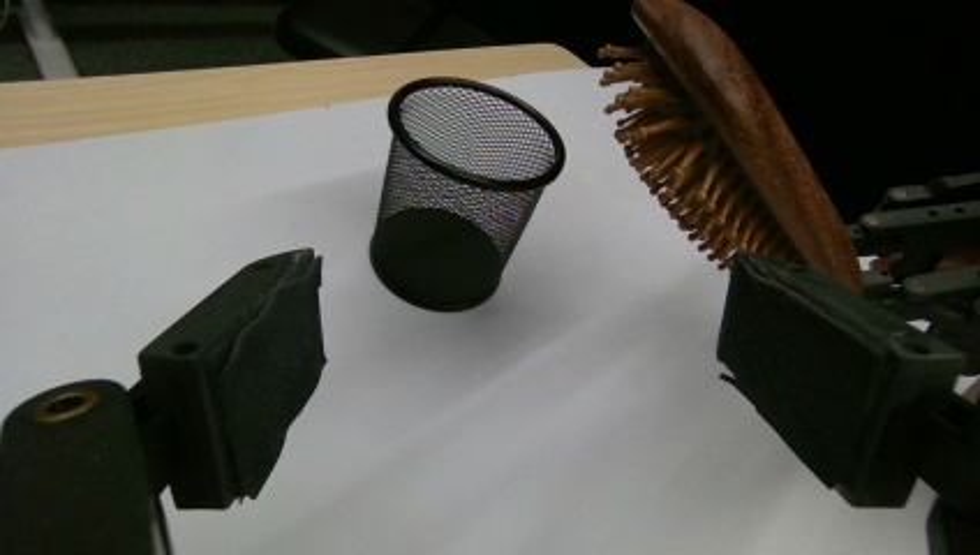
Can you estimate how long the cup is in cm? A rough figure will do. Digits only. 13
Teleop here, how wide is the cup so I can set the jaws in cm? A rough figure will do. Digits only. 8
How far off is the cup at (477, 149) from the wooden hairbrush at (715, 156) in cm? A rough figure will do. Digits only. 17
